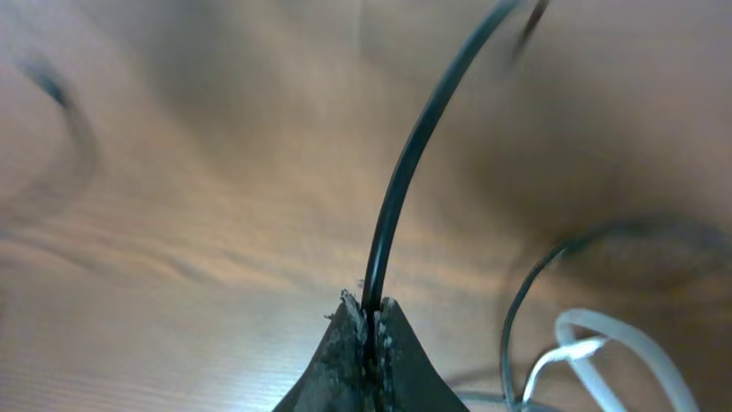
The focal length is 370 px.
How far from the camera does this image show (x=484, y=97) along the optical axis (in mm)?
308

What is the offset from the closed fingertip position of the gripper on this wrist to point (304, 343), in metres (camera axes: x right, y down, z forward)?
(-0.043, 0.069, 0.179)

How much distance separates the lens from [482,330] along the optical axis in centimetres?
26.1

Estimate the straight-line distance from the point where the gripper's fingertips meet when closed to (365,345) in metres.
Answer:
0.02

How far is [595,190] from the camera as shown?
27.6 cm

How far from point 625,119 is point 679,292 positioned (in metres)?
0.13

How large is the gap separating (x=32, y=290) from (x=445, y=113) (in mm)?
382

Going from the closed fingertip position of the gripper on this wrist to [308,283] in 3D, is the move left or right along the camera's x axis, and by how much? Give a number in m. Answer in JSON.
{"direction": "left", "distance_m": 0.042}

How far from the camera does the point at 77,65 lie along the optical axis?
0.38 metres

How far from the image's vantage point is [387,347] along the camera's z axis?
0.07 meters

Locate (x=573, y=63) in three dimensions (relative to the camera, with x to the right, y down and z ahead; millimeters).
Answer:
(175, -117, 306)

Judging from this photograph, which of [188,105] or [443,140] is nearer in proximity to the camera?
[443,140]

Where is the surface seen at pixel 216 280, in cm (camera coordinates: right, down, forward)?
(-11.6, 6.1, 29.6)

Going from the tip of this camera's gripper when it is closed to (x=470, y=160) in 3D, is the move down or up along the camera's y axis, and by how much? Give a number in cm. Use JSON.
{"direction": "up", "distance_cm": 6.9}

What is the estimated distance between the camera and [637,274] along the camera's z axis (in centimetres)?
25.7

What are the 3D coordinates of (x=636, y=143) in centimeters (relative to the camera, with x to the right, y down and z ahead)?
(21.0, -4.6, 28.1)

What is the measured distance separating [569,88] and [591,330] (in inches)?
7.37

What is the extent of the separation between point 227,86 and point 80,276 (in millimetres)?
208

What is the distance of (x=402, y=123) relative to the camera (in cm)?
31.2

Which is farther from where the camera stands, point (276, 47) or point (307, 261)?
point (276, 47)

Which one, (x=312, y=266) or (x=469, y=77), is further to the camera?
(x=469, y=77)

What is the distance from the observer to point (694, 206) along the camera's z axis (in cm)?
26.4

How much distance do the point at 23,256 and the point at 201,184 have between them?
0.17 meters

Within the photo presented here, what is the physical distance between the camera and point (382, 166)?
0.30 metres

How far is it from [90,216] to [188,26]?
0.675ft

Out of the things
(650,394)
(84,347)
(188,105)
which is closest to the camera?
(650,394)

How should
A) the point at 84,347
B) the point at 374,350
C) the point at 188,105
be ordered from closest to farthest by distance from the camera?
1. the point at 374,350
2. the point at 84,347
3. the point at 188,105
